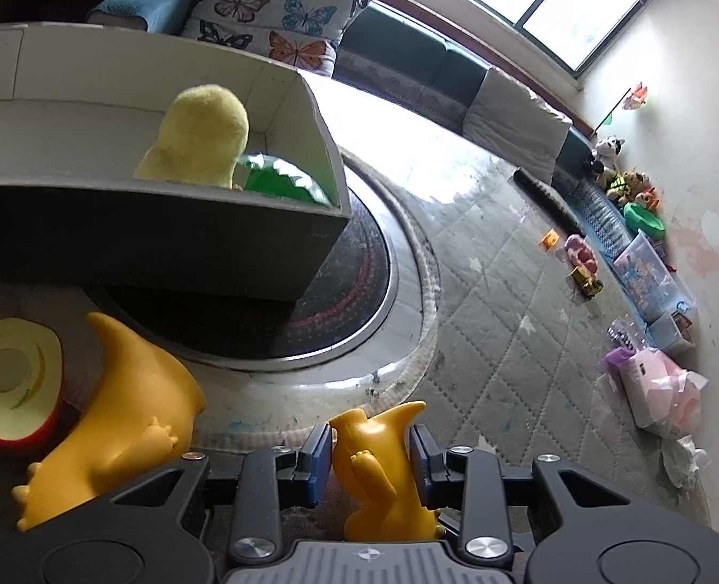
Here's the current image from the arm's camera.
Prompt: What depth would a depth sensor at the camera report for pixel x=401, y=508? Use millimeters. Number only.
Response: 125

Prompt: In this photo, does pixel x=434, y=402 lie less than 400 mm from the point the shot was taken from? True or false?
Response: True.

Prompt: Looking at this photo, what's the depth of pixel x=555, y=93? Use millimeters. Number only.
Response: 2349

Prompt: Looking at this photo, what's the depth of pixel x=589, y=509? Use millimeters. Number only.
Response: 61

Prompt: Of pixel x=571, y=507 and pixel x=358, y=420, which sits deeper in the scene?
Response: pixel x=358, y=420

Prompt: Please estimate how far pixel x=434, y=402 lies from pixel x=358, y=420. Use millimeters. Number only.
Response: 95

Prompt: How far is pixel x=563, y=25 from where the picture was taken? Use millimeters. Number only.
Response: 2100

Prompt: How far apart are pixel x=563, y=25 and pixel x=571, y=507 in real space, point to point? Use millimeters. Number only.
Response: 3172

